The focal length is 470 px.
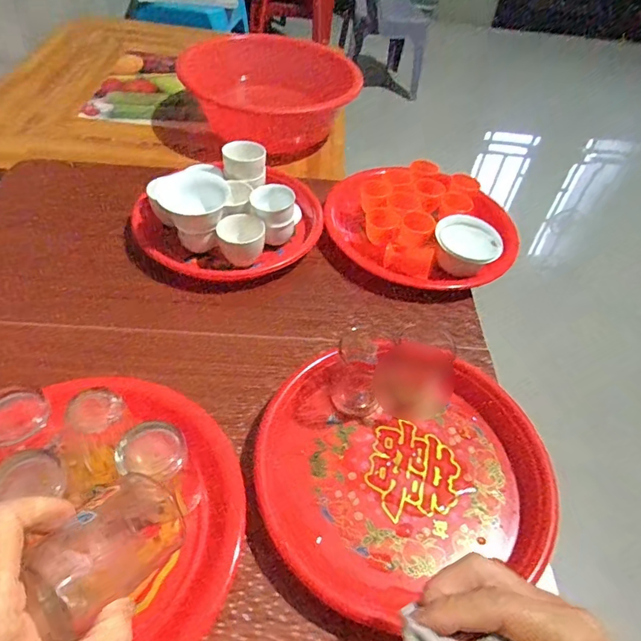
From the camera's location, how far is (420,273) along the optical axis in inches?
22.54

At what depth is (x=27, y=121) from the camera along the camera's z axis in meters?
0.834

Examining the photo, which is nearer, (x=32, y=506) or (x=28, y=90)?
(x=32, y=506)

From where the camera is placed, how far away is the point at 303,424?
0.448m

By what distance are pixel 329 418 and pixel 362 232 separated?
0.856 ft

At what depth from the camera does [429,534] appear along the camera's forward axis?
1.304ft

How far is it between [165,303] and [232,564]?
1.005 feet

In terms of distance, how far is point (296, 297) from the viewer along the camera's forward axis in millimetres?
567

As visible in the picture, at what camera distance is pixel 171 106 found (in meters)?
0.911

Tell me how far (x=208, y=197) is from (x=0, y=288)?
261 mm

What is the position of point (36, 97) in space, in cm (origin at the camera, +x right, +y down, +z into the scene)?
(-54.9, -43.1, 91.2)

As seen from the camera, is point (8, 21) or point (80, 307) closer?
point (80, 307)

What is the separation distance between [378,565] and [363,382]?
0.549 ft

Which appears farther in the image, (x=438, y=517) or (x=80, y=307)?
(x=80, y=307)

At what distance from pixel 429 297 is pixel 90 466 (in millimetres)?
397

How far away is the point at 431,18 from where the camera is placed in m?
2.013

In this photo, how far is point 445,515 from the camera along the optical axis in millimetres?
408

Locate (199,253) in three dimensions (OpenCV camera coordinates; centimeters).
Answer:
(-14.8, -8.1, 57.5)

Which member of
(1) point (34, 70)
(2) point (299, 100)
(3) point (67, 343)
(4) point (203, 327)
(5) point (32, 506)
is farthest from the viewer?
(1) point (34, 70)

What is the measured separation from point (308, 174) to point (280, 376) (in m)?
0.403

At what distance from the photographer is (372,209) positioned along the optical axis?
61.5 centimetres

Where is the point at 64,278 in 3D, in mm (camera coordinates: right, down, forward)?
(-310, -51, 571)

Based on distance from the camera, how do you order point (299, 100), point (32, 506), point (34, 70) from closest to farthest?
1. point (32, 506)
2. point (299, 100)
3. point (34, 70)
